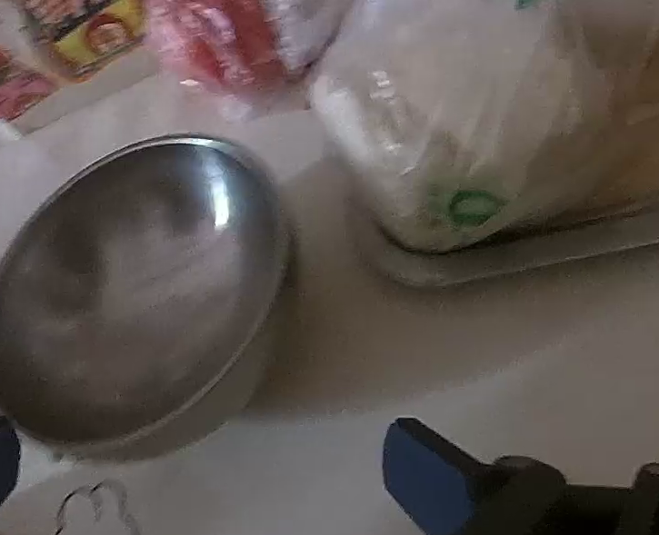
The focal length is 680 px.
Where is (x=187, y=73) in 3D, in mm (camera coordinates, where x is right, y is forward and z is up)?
(-61, 284, 87)

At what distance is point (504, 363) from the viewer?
19.8cm

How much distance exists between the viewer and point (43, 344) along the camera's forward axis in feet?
0.62

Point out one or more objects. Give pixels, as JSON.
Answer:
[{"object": "bowl", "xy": [137, 288]}]

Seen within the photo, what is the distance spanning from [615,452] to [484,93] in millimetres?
103

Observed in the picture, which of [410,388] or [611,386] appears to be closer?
[611,386]

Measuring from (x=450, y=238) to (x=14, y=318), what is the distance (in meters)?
0.14

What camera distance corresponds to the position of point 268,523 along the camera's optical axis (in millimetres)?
195

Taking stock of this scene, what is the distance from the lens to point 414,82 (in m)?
0.18

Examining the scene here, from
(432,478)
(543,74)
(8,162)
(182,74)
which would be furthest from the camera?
(8,162)

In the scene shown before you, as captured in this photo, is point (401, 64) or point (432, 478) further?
point (401, 64)

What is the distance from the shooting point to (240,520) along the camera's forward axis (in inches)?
7.80

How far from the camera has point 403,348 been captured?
21.4 cm

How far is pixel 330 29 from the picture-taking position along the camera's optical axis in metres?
0.26

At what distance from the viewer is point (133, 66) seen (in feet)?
1.15

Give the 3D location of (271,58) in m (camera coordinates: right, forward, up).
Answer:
(-0.023, 0.274, 0.088)

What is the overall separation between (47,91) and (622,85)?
0.32 metres

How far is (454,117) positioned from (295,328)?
3.88 inches
